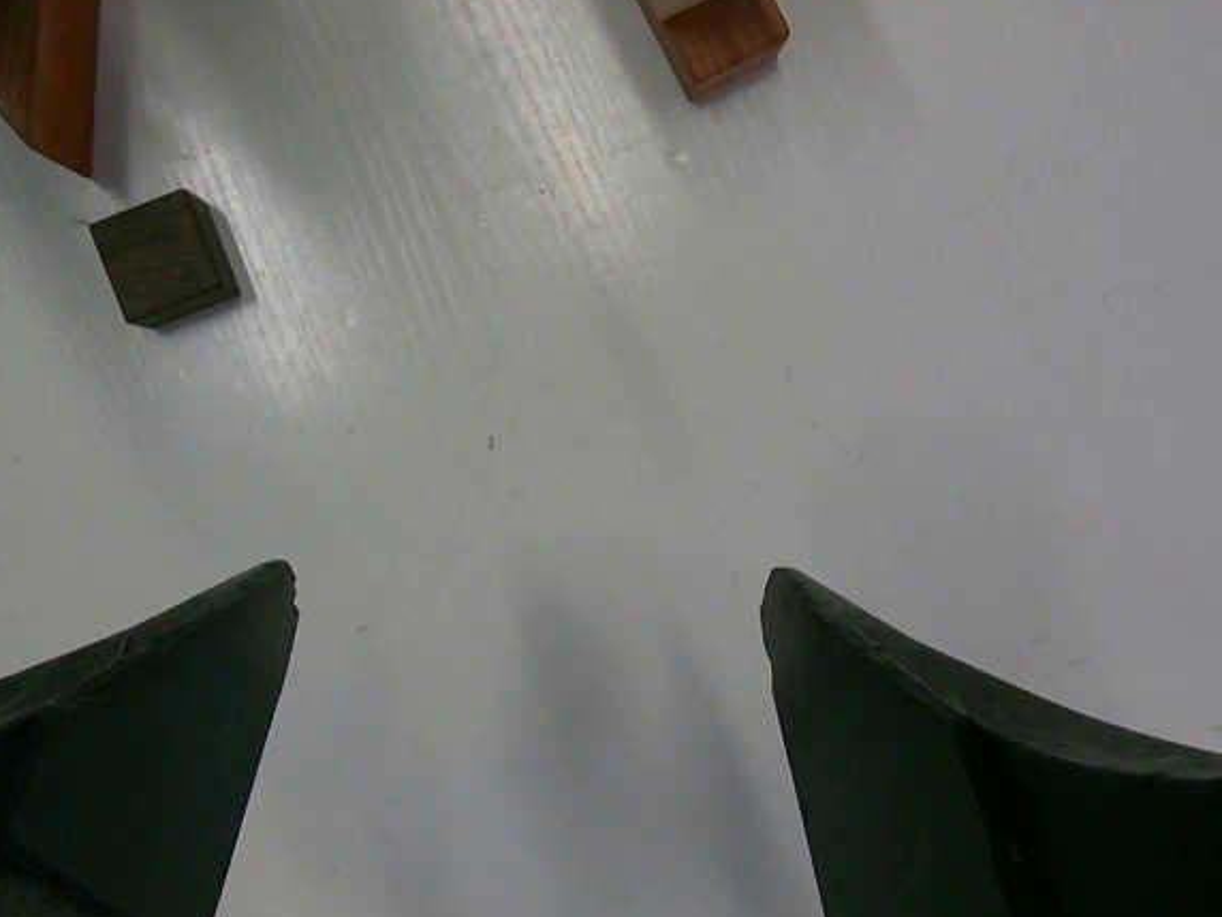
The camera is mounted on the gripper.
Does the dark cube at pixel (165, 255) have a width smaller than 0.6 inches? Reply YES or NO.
NO
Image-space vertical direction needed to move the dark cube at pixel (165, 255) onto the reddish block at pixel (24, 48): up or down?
up
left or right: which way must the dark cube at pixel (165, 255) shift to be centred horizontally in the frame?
right
